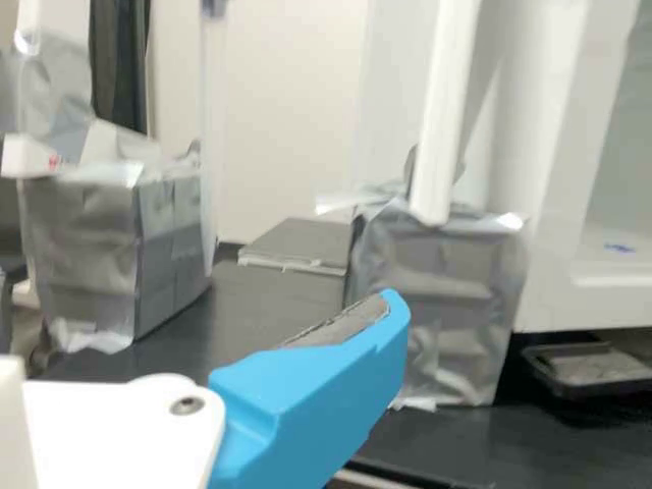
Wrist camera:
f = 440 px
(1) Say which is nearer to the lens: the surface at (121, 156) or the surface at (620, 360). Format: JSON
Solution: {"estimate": "surface at (620, 360)"}
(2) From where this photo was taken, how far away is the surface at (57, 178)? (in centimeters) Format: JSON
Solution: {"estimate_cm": 30.2}
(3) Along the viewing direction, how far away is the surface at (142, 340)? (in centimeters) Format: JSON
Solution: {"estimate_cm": 32.5}
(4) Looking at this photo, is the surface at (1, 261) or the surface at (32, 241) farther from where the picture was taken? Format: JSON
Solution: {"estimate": "surface at (1, 261)"}
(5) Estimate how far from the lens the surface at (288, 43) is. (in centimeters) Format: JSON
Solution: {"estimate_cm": 103.5}
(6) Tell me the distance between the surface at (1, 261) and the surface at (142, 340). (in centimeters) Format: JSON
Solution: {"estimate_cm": 16.5}
